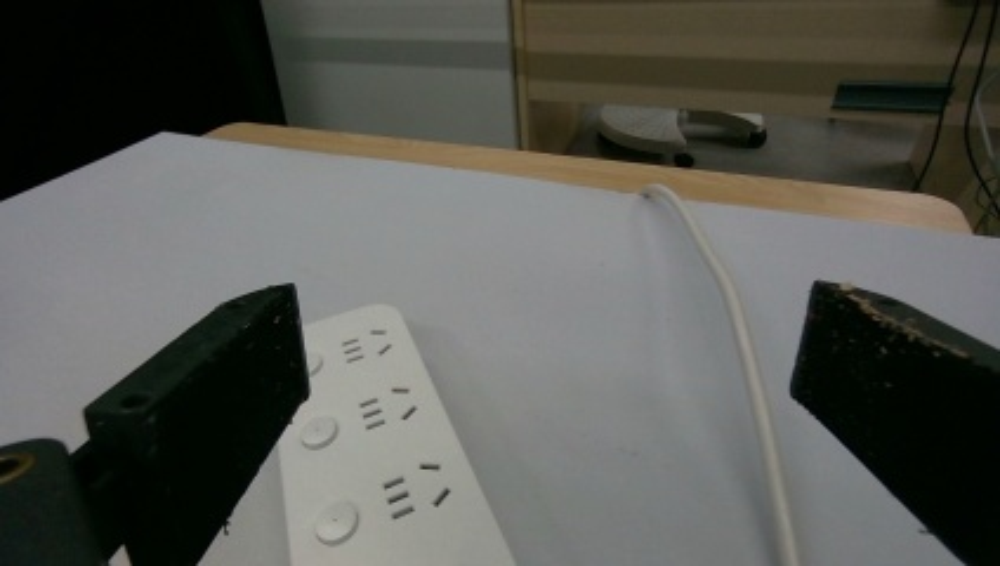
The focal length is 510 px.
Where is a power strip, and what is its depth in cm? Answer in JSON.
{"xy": [387, 505], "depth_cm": 17.8}
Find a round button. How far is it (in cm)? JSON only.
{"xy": [338, 520], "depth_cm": 17.4}
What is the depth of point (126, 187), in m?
0.50
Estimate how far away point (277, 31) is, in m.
1.46
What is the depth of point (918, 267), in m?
0.31
